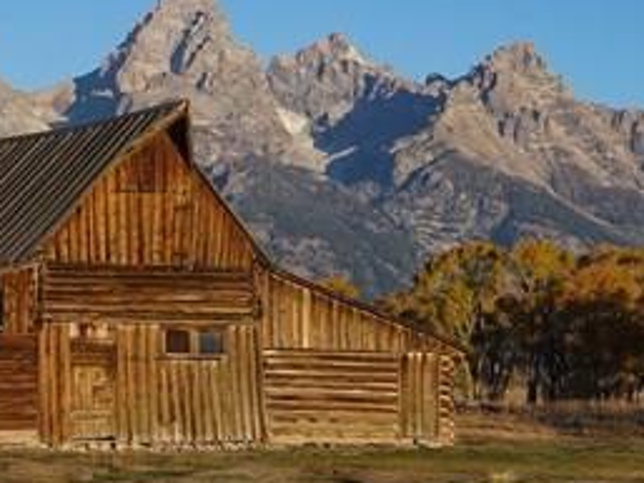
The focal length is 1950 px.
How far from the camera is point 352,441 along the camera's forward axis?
5074 centimetres

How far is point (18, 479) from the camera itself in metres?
33.4

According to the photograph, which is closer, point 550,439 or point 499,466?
point 499,466

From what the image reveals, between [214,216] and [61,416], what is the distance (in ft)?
22.9

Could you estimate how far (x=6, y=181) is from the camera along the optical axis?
170ft

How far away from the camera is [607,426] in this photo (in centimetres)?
5950

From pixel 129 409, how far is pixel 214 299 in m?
3.78

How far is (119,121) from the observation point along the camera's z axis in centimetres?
5199

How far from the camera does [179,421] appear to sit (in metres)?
48.2

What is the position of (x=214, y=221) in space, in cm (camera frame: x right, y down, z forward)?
(-276, -51, 4989)

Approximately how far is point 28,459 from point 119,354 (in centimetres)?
730

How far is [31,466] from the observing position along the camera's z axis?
36.0m

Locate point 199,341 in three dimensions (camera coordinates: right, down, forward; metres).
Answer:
(-3.09, 2.52, 49.08)

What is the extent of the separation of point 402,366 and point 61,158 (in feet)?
34.5

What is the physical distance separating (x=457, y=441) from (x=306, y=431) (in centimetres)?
456

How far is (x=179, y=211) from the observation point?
1954 inches

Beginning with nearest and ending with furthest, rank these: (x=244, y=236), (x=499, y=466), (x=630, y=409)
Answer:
(x=499, y=466)
(x=244, y=236)
(x=630, y=409)

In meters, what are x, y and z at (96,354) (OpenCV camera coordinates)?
(-5.48, 2.75, 47.28)

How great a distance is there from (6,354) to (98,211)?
4626 mm

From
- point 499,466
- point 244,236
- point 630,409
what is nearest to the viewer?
point 499,466

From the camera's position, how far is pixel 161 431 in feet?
157

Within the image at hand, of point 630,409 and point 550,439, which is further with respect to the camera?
point 630,409
